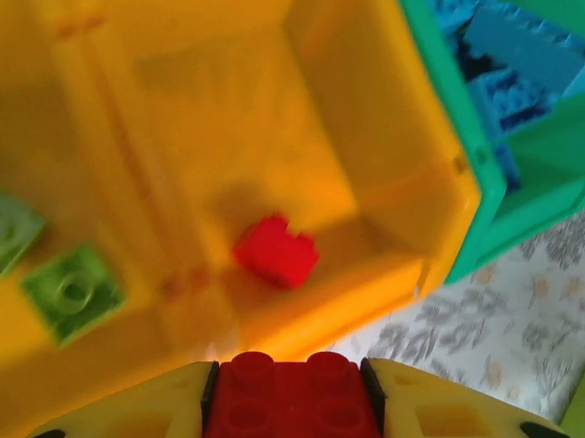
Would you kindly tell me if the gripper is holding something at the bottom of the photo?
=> Yes, a red brick.
What is the distance between the camera and the surface at x=99, y=269? Measure in m. Round it.
=> 0.17
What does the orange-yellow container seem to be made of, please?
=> It seems to be made of plastic.
How much further from the camera does the green bin located at x=562, y=190 appear to be than the surface at x=433, y=127? Measure in m. Round it.
=> 0.06
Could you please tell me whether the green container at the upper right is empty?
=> No, there are blue bricks inside it.
Depth-wise, which is further back, the surface at x=77, y=354 or the red brick located at x=295, y=425?
=> surface at x=77, y=354
